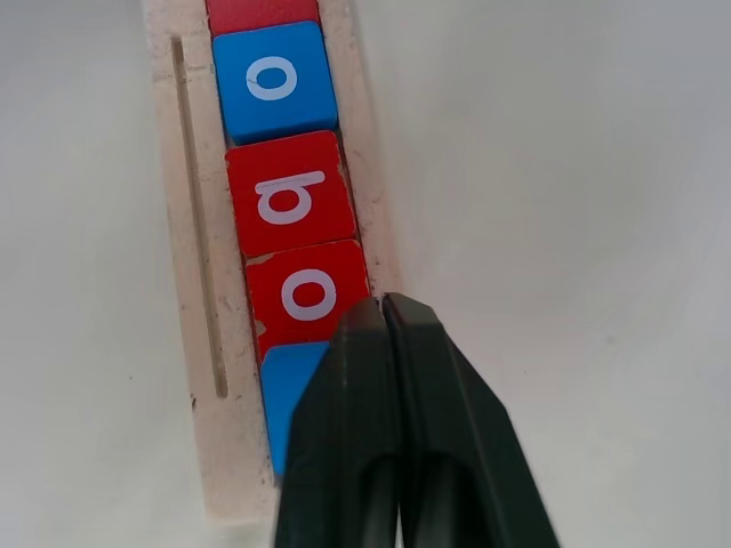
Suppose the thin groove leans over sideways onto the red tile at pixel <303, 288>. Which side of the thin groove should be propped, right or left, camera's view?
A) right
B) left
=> A) right
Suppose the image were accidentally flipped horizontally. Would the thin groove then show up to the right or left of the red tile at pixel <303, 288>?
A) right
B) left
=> A) right
